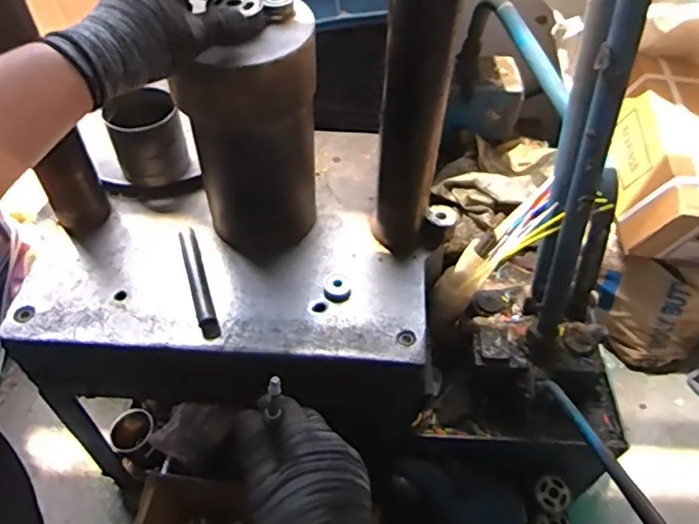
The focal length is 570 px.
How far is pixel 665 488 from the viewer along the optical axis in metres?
0.89

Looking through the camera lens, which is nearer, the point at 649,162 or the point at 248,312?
the point at 248,312

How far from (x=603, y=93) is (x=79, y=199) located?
1.845 feet

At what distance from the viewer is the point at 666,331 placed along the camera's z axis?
1.01 m

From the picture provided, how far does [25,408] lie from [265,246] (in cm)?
63.9

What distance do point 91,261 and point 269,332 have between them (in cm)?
23.4

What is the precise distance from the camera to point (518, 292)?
74.8cm

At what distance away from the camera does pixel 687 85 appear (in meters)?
0.99

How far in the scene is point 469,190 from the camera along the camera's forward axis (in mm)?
831

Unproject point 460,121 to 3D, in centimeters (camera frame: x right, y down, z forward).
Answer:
(19.0, -24.1, 98.4)

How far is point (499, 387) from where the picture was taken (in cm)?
75.1

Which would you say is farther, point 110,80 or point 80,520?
point 80,520

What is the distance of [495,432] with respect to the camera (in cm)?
73.2

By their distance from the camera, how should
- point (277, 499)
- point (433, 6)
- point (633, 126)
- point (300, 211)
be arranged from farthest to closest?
1. point (633, 126)
2. point (300, 211)
3. point (433, 6)
4. point (277, 499)

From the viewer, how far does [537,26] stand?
106.8 centimetres

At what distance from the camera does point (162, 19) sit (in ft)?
1.40

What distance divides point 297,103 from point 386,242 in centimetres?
21.2

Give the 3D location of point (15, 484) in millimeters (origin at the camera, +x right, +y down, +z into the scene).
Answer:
(-322, 214, 552)

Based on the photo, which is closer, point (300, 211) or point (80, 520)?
point (300, 211)

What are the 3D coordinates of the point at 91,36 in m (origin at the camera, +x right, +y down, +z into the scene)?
(-0.184, -0.161, 0.409)

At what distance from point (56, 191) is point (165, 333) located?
20.4 centimetres

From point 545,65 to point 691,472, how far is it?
697mm

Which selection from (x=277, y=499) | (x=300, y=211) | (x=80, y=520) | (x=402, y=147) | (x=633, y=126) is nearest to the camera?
(x=277, y=499)
